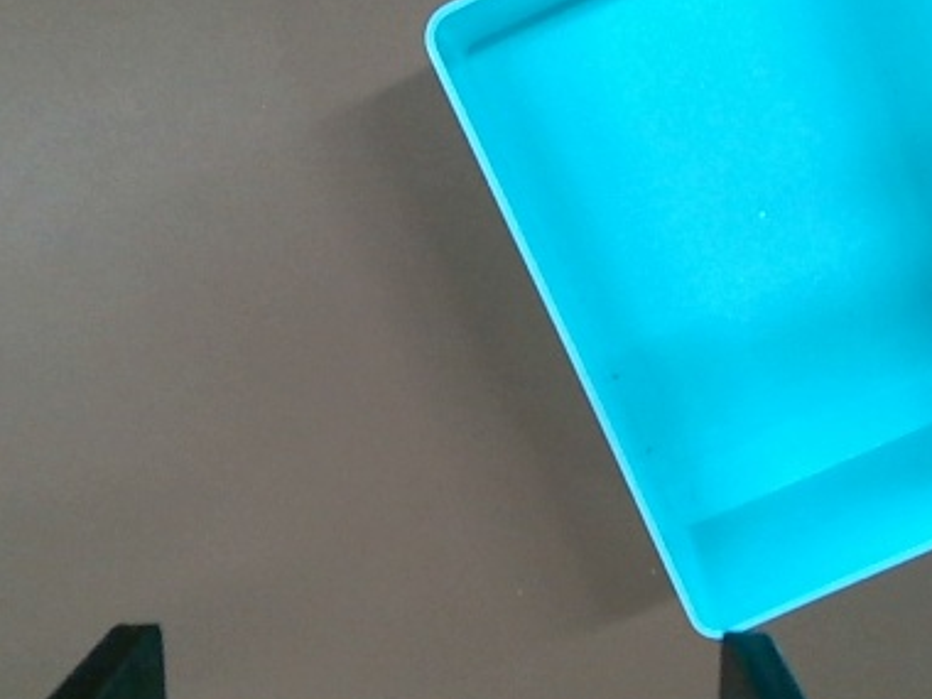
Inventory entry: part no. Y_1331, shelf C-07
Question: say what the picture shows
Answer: A bright blue, shallow rectangular container sits on a plain brown-grey surface, with two dark gripper tips at the bottom edge.

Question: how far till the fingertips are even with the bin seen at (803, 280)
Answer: 14.1 inches

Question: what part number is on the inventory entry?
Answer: The part number is Y_1331.

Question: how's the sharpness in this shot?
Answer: A bit soft and grainy

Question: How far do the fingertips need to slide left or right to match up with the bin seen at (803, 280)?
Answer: 6.8 inches to the right

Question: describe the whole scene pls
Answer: A blue open container with rounded corners lies tilted on the right side, running out of frame, and it looks empty apart from a few tiny specks. The rest is a bare brownish-grey surface with a soft shadow to the left of the container. Two dark gripper fingertips poke in along the bottom edge.

